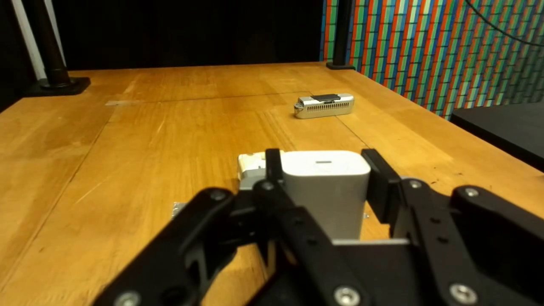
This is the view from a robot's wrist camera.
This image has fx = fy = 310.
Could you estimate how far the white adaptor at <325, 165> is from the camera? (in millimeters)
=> about 152 mm
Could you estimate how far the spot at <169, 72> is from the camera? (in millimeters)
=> about 646 mm
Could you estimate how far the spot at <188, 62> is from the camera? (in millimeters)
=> about 693 mm
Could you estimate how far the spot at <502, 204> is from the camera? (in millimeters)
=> about 110 mm
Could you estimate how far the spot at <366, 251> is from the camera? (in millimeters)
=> about 91 mm
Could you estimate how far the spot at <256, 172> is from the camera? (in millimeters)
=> about 255 mm
